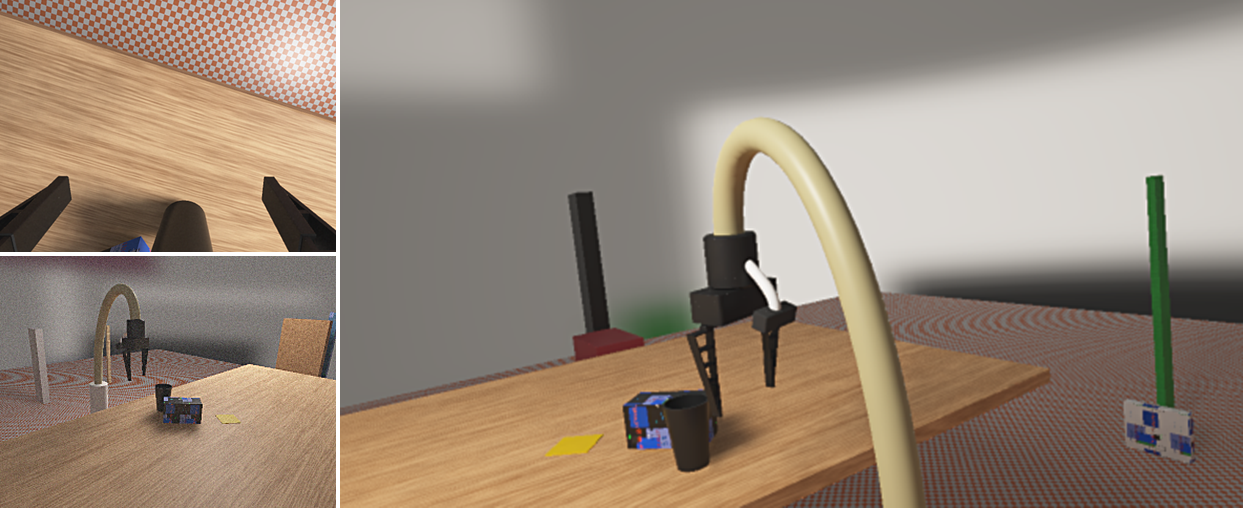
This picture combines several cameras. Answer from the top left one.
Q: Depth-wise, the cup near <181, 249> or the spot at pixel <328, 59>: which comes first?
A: cup near <181, 249>
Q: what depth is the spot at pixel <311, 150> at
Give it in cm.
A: 23.4
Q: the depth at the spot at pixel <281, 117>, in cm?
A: 22.5
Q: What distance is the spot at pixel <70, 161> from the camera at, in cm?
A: 26.7
